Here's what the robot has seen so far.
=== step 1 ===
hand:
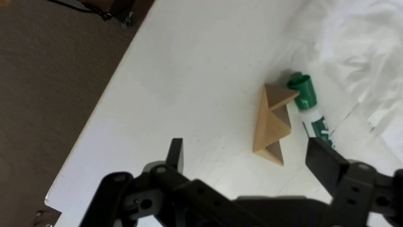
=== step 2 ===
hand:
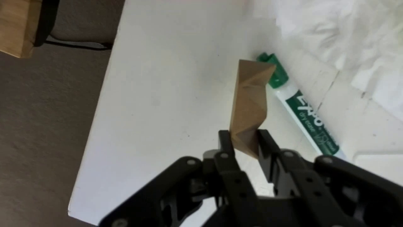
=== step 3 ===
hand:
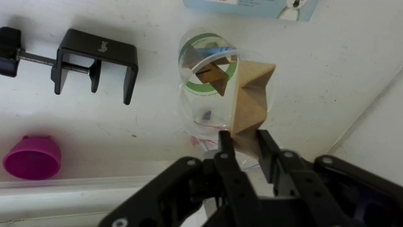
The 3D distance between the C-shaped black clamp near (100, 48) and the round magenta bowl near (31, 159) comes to 0.198 m.
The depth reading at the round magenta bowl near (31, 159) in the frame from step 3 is 0.315 m.
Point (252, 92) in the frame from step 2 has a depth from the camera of 0.156 m.
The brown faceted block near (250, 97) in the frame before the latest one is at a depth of 0.154 m.
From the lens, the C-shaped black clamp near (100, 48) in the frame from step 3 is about 0.236 m away.
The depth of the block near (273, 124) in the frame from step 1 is 0.175 m.
